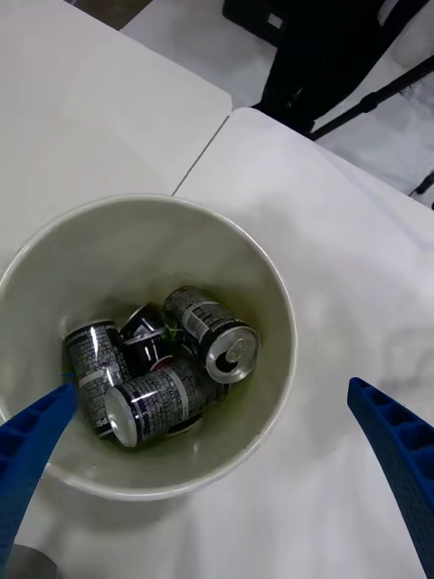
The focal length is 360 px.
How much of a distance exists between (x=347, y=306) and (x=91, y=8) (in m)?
1.88

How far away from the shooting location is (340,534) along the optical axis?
0.43m

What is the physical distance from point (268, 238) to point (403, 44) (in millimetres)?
2269

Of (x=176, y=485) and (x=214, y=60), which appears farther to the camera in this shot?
(x=214, y=60)

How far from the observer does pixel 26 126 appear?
0.53 meters

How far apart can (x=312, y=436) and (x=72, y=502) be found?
0.29 m

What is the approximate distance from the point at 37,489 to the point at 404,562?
0.44 m

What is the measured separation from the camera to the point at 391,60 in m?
2.11

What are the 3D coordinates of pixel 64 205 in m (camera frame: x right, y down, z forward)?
(-0.214, -0.121, 0.500)

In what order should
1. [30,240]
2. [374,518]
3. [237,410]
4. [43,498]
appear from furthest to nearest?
1. [374,518]
2. [43,498]
3. [237,410]
4. [30,240]

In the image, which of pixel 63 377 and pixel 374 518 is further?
pixel 374 518

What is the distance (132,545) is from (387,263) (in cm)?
53.4

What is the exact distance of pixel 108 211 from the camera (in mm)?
270

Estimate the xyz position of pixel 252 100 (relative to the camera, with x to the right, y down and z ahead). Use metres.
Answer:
(0.173, -0.896, 1.661)

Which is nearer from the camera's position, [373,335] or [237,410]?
[237,410]

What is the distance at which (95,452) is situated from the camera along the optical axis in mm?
264

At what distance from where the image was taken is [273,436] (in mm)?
451

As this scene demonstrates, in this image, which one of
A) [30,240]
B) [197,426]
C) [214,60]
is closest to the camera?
[30,240]

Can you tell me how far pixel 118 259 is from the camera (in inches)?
13.06

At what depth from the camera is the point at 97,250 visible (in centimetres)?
30.3

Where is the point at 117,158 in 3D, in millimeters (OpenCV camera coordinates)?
(-152, -204, 545)

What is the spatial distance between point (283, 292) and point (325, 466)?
0.30m

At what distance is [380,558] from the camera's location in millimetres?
427
